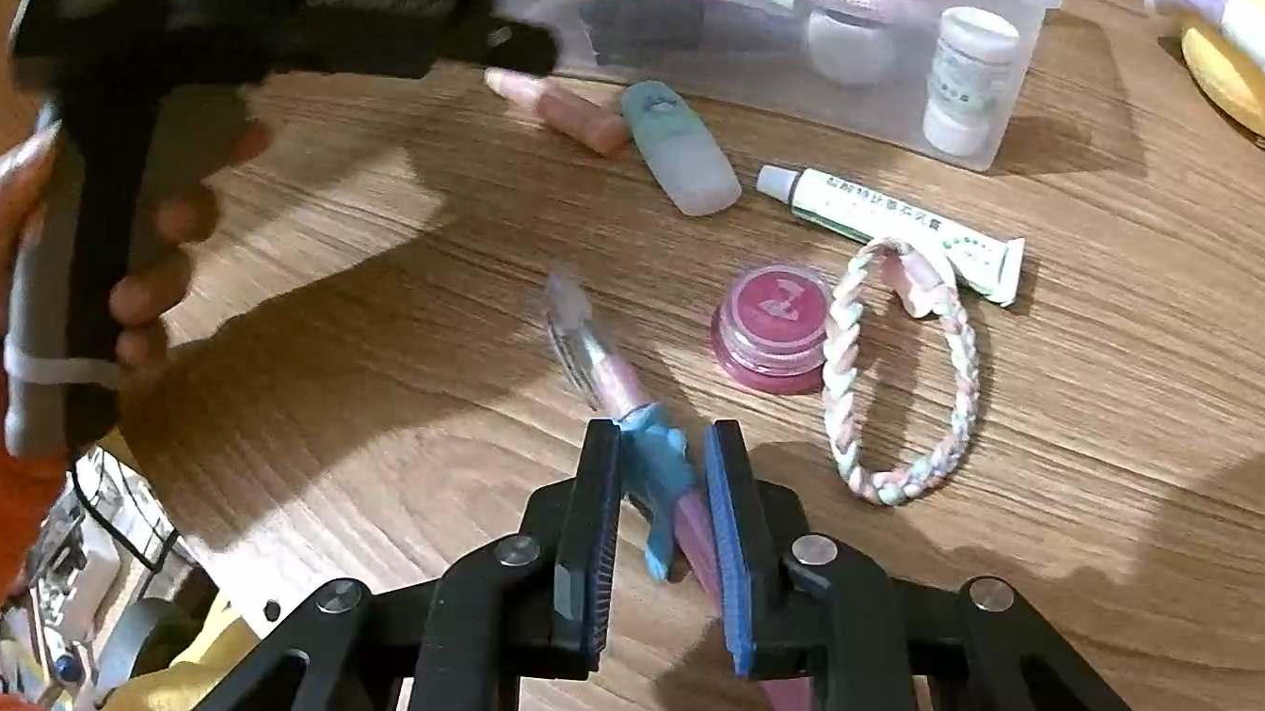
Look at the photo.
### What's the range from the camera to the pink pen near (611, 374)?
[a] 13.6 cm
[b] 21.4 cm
[a] 13.6 cm

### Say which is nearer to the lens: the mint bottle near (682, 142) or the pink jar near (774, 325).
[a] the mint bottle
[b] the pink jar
[b] the pink jar

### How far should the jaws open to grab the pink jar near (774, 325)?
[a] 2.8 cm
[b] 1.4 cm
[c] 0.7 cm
[a] 2.8 cm

